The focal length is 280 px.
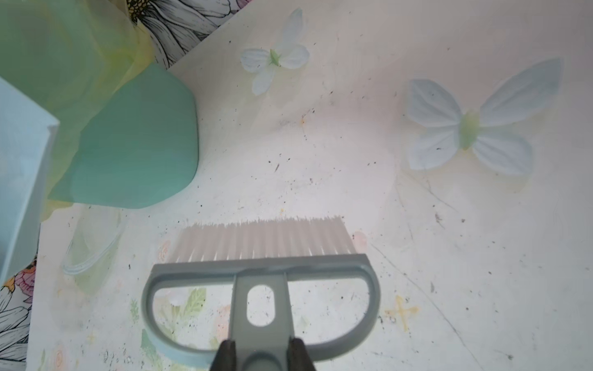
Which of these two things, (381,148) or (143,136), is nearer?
(381,148)

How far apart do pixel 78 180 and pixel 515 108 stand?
1.361ft

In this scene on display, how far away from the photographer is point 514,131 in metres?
0.24

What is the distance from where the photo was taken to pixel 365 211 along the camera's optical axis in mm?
277

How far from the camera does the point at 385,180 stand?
0.905 feet

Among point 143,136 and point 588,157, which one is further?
point 143,136

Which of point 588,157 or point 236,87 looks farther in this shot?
point 236,87

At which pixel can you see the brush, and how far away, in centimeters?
(260, 274), 12.3 centimeters

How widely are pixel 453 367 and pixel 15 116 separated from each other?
318 millimetres

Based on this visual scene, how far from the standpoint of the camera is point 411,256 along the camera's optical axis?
0.25 meters

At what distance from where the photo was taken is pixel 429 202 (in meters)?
0.26

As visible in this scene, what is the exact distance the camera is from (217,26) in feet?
1.53

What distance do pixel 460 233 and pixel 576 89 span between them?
0.12m

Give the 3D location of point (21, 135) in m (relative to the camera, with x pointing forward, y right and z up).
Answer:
(0.116, -0.131, 0.022)

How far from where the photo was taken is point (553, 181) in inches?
8.78

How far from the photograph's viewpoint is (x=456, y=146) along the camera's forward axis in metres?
0.26

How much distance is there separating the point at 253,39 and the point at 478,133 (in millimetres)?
302

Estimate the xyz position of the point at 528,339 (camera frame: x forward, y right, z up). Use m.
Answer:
(0.209, 0.159, -0.100)
